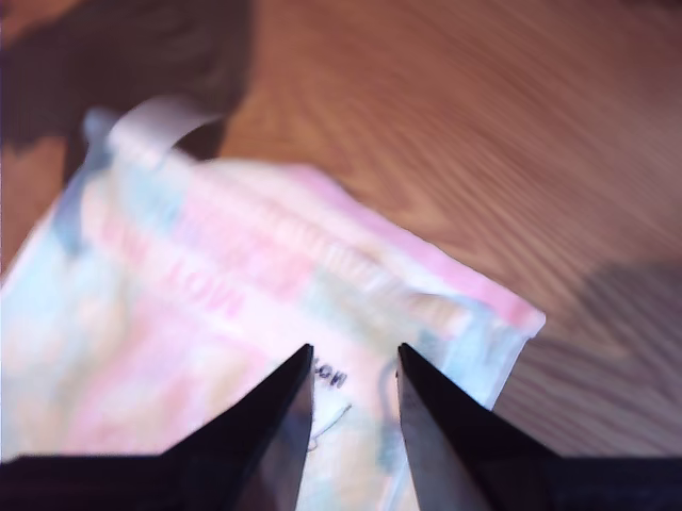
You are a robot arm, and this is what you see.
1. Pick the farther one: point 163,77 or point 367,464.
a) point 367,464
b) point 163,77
b
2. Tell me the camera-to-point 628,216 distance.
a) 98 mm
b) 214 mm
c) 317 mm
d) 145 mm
b
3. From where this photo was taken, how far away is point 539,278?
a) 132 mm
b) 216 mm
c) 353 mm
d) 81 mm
b
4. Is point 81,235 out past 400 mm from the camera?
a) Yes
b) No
b
